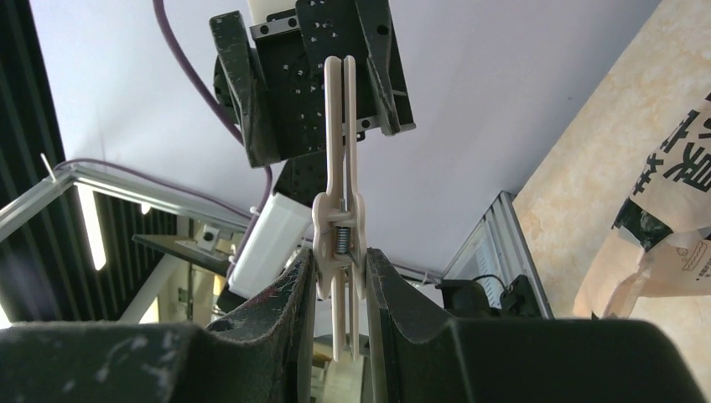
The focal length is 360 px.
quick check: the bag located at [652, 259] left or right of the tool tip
Pretty sure it's right.

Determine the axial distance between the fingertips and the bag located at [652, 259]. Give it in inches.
The bag located at [652, 259]: 1.4 in.

